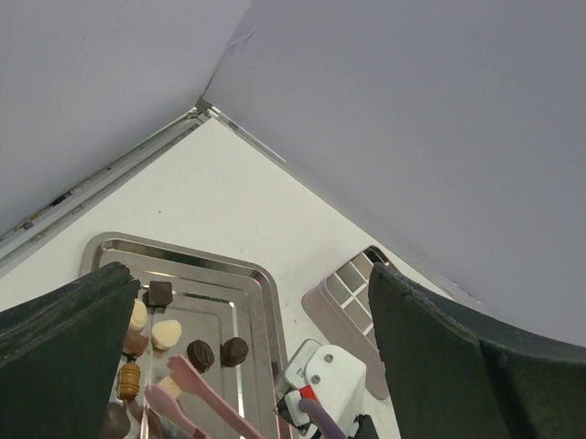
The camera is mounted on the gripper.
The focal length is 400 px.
Query: How far does the camera sit from the spot at (29,137)?
a) 785 mm b) 368 mm c) 3560 mm d) 1671 mm
Result: b
Query: Would you say the spot at (69,229) lies more than 900 mm from where the camera is?
a) No b) Yes
Result: a
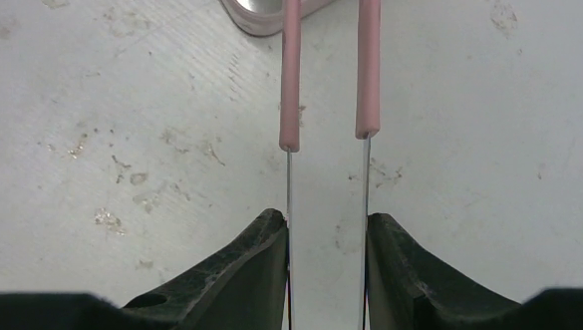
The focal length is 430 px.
Query: How far does the camera sit from the spot at (59,90)?
a) 74 mm b) 38 mm c) 270 mm d) 141 mm
Result: c
Query: Would you say the spot at (104,174) lies more than 630 mm from where the camera is?
a) Yes b) No
Result: b
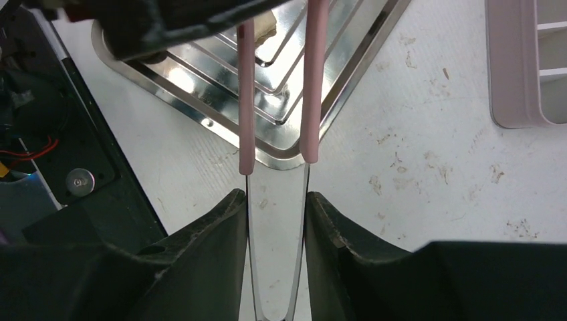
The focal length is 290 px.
Query: How far does the camera sit from the spot at (541,125)?
a) 175 mm b) 264 mm
Result: b
Query: Would you say the spot at (389,137) lies more than 100 mm from where the camera is?
a) No b) Yes
Result: b
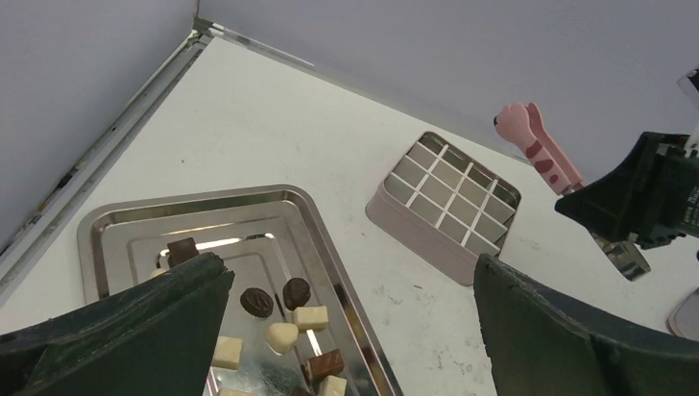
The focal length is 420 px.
Query: How far does the camera sit from the spot at (83,175)?
a) 902 mm b) 493 mm
Result: b
Query: Would you say the spot at (344,328) lies more than 1000 mm from where the camera is?
a) Yes b) No
Result: b
